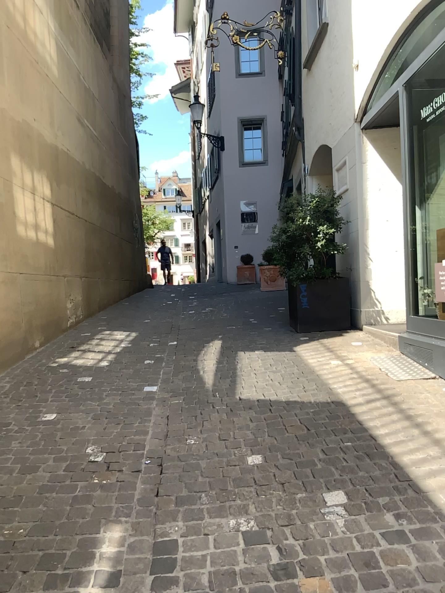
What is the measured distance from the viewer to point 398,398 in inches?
133

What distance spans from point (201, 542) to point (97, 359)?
312 cm

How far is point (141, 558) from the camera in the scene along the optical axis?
191 cm

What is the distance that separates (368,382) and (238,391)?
98 centimetres

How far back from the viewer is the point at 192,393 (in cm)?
377

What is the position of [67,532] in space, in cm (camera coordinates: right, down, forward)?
(-66, 100, 208)

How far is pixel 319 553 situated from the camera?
1875 millimetres

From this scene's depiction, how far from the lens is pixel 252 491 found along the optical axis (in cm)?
234

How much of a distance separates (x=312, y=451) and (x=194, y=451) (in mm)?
657

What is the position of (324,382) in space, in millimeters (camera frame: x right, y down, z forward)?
(773, 670, 3795)

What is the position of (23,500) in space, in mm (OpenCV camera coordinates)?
(-934, 960, 2314)

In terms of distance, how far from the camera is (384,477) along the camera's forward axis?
2359 millimetres

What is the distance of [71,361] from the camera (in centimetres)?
478

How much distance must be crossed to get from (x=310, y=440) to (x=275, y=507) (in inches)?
26.9

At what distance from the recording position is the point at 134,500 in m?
2.32

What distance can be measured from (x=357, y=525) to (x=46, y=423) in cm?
206

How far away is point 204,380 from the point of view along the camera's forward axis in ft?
13.5
